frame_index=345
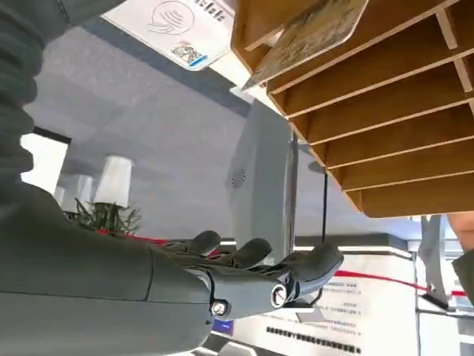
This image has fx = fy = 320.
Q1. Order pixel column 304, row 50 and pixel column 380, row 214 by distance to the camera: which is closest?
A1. pixel column 304, row 50

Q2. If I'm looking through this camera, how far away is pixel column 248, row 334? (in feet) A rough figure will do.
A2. about 22 feet

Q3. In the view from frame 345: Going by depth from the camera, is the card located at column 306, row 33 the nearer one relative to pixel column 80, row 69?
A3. yes

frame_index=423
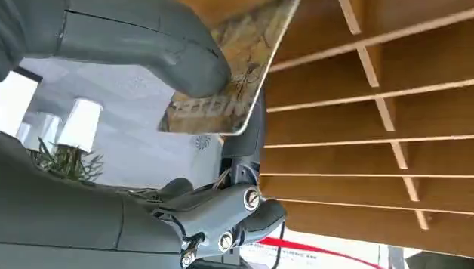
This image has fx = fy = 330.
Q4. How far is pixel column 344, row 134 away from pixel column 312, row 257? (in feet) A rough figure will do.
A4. about 19 feet

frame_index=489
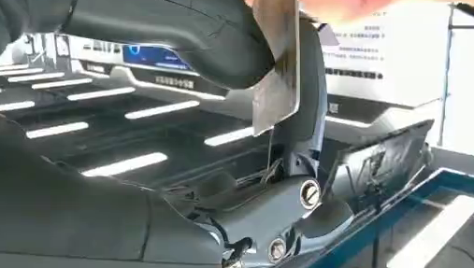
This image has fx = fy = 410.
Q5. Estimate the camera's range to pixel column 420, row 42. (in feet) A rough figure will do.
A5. about 17 feet

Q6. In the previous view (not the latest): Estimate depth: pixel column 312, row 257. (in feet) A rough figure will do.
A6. about 18 feet

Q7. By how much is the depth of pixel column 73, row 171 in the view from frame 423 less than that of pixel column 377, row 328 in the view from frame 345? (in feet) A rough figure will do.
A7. 7 feet

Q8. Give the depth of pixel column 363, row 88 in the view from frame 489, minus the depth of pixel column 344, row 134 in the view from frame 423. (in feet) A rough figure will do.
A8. 19 feet

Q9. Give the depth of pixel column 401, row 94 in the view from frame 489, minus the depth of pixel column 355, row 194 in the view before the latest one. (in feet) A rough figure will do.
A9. 17 feet

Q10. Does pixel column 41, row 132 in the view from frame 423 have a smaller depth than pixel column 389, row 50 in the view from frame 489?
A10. yes

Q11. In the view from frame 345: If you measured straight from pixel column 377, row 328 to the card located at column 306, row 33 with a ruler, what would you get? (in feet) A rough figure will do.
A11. about 19 feet

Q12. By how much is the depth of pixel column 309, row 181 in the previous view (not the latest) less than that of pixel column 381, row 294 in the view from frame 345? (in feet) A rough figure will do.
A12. 16 feet

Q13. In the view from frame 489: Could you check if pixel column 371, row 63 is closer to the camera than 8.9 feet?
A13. no

